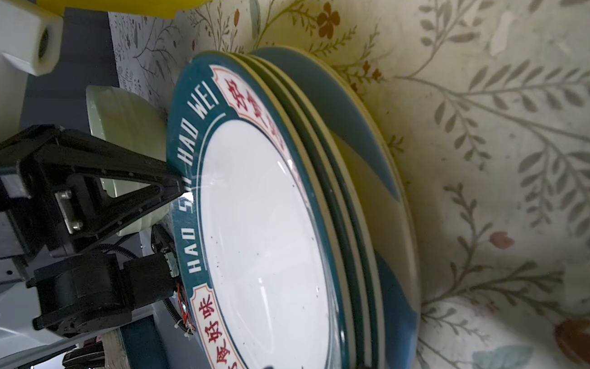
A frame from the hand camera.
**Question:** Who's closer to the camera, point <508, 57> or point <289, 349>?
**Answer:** point <508, 57>

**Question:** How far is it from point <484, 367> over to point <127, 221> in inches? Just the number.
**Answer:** 8.9

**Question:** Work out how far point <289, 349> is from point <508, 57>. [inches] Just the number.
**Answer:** 6.1

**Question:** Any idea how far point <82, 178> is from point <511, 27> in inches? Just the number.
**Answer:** 9.3

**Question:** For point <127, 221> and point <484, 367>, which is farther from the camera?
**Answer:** point <127, 221>

